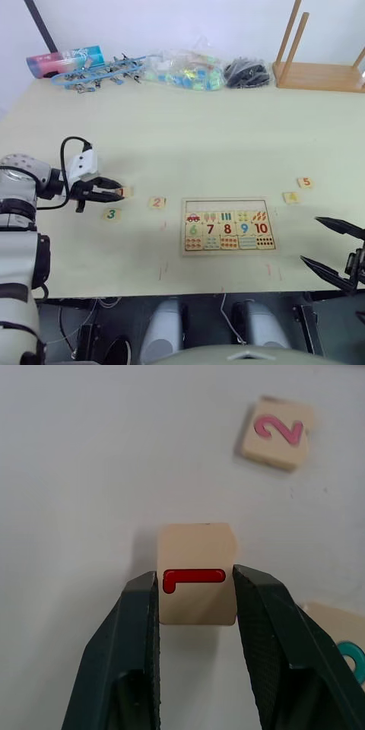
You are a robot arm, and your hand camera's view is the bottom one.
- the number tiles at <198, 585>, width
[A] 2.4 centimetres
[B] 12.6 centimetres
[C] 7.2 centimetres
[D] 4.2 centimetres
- A
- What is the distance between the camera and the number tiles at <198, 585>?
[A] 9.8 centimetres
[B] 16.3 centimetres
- A
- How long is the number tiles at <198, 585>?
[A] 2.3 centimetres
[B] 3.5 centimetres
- B
